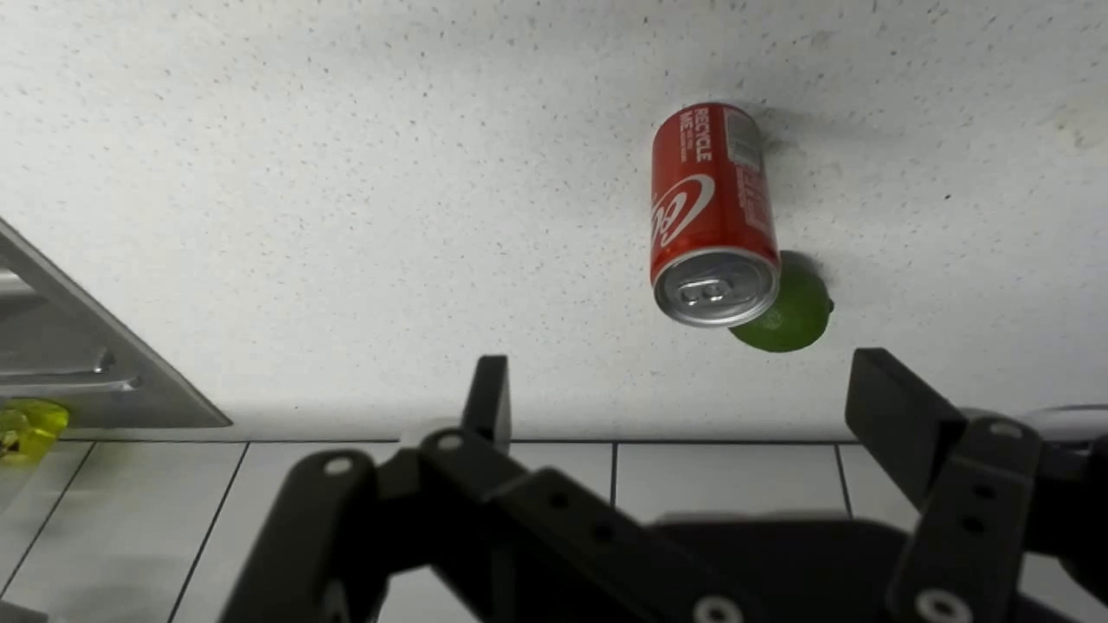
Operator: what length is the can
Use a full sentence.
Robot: The true length of the can, not its pixel size, is 11.1 centimeters.
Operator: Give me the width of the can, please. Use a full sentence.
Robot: Width-wise, the can comes in at 5.3 centimeters.
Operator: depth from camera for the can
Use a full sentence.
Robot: The range from the camera to the can is 26.1 centimeters.
